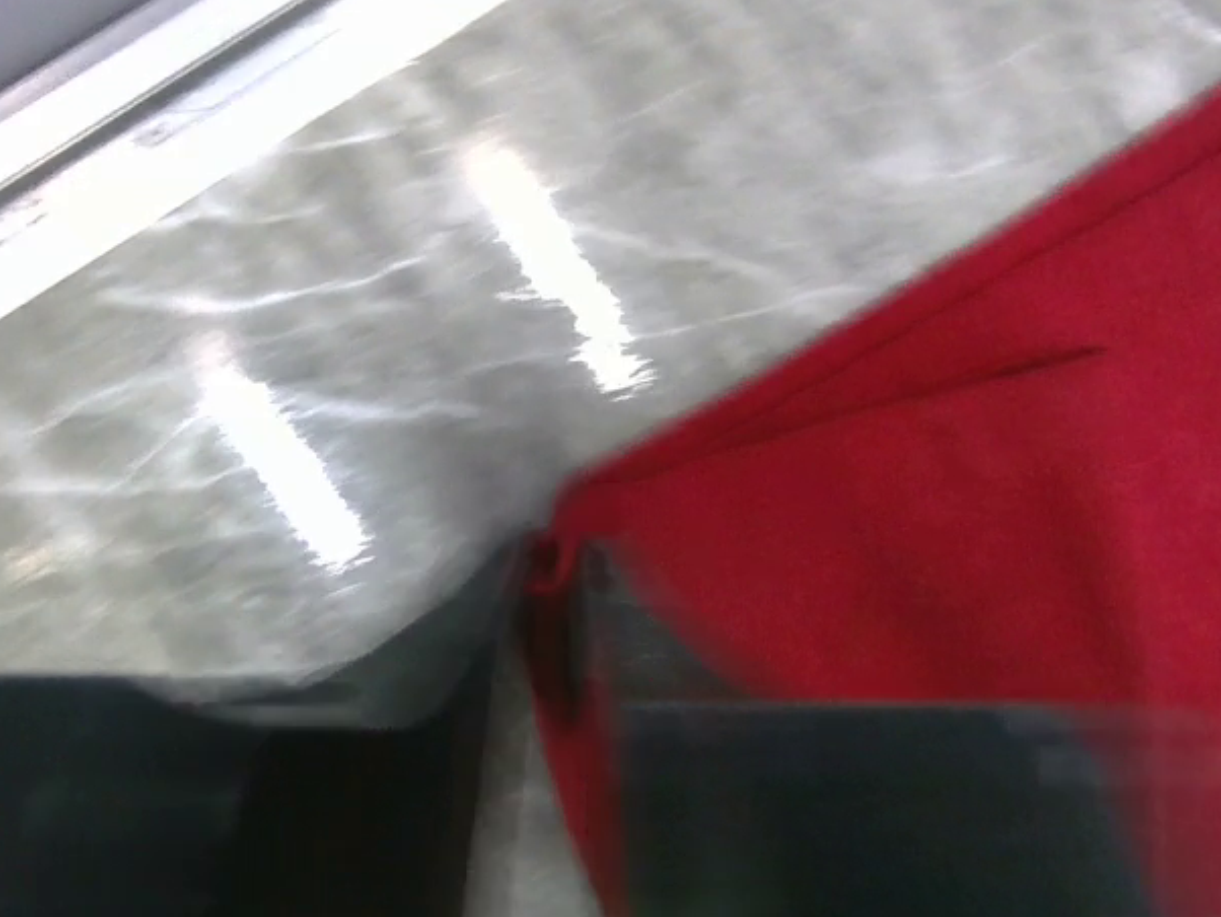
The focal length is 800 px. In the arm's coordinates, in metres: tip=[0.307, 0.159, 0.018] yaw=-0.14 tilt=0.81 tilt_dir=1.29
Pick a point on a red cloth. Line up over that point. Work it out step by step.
Red cloth: pixel (974, 502)
Going straight down, the gripper lands at: (551, 545)
Gap right in the image ≈ 0.085 m
Gap up in the image ≈ 0.009 m
Image right, in the arm's axes = (cos(yaw), sin(yaw)) = (cos(-0.14), sin(-0.14)) = (0.990, -0.140)
Image up, in the arm's axes = (-sin(yaw), cos(yaw)) = (0.140, 0.990)
Move = gap right * image right + gap up * image up = 0.085 * (0.990, -0.140) + 0.009 * (0.140, 0.990) = (0.085, -0.003) m
Goal = tip + move = (0.307, 0.159) + (0.085, -0.003) = (0.392, 0.156) m
Length of the move = sqrt(0.085^2 + (-0.003)^2) = 0.085 m
Lined up to begin with (within 0.02 m)? 0.085 >= 0.02, so no
